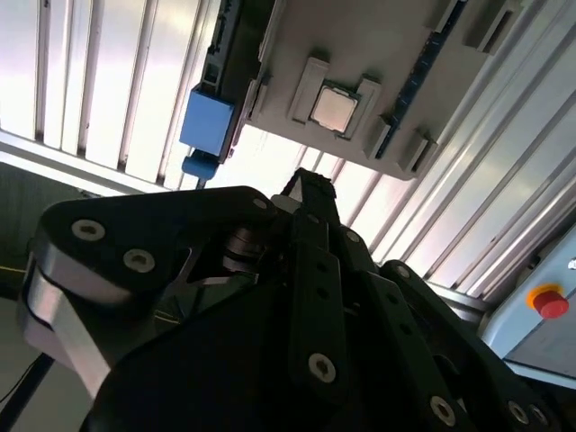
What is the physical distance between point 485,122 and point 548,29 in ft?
0.267

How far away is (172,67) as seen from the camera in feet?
1.008

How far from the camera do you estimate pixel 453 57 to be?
287 millimetres

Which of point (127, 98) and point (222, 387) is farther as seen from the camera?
point (127, 98)

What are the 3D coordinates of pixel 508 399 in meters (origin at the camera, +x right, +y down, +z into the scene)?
(0.051, 0.043, 0.081)

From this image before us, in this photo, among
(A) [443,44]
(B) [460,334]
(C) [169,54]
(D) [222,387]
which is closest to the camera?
(D) [222,387]

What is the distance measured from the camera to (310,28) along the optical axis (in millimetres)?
279

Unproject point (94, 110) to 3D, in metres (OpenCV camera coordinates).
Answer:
(-0.179, -0.097, 0.329)

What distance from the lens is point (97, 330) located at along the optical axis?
6.6cm

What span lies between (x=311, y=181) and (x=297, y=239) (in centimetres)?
5.8

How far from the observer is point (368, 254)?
0.123 m

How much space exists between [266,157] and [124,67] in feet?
0.483

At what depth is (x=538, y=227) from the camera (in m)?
0.381

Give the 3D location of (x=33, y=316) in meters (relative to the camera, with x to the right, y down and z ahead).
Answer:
(-0.056, 0.023, 0.079)

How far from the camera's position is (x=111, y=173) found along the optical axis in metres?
0.361

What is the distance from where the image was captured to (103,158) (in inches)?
13.94

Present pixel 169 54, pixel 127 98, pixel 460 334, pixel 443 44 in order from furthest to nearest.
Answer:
pixel 127 98 → pixel 169 54 → pixel 443 44 → pixel 460 334

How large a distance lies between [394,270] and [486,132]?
27.7 cm

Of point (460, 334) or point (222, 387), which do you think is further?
point (460, 334)

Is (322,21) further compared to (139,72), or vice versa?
(139,72)

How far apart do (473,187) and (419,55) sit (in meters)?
0.149

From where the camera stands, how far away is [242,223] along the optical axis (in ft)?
0.341

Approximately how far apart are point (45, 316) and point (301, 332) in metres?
0.054
